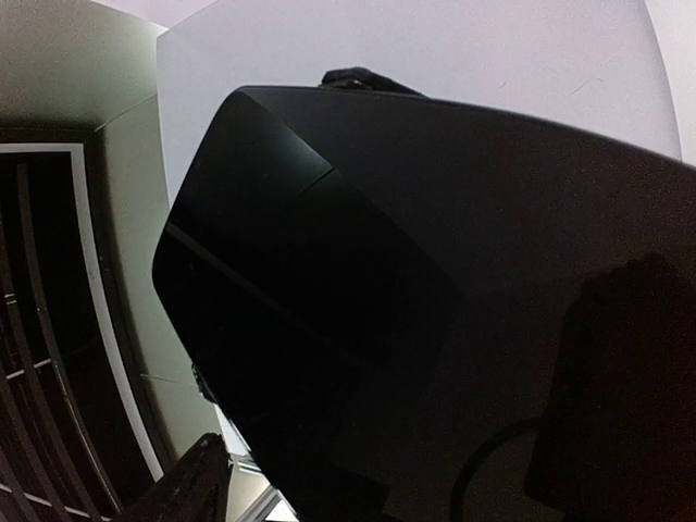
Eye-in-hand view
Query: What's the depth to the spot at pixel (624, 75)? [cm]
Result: 40.1 cm.
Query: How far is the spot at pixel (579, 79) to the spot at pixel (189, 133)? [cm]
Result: Roughly 72.9 cm in a straight line.
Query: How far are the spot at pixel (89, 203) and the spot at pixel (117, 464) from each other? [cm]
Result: It comes to 123.5 cm.
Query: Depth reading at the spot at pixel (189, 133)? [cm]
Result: 71.4 cm or so.
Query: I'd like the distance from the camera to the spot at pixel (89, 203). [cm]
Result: Around 136.8 cm.
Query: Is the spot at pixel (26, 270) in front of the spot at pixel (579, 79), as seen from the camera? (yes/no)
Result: No
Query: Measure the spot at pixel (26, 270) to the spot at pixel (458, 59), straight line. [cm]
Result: roughly 167.3 cm
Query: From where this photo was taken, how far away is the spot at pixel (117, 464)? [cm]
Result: That's 140.5 cm.
